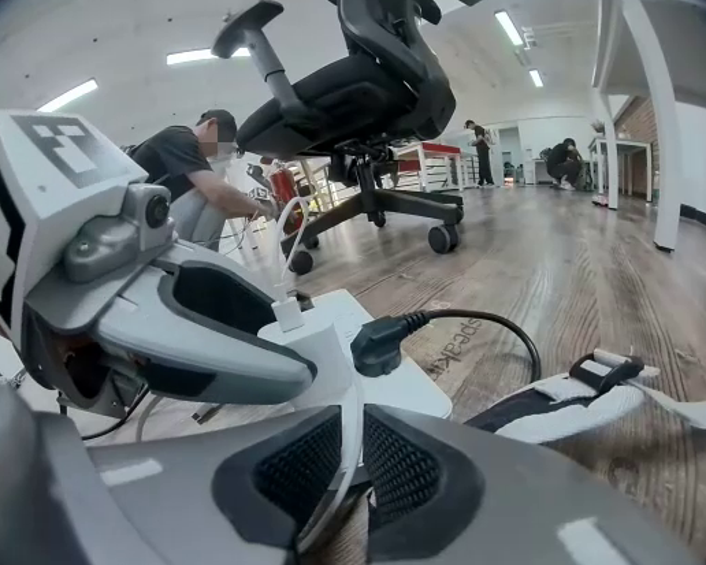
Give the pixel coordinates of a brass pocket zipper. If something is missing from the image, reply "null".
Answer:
null
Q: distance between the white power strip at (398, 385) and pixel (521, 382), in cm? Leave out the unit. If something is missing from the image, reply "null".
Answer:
10.1
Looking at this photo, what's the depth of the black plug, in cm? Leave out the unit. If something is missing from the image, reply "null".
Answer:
12.9
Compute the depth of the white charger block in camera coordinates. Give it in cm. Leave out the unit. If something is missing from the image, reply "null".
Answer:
10.7
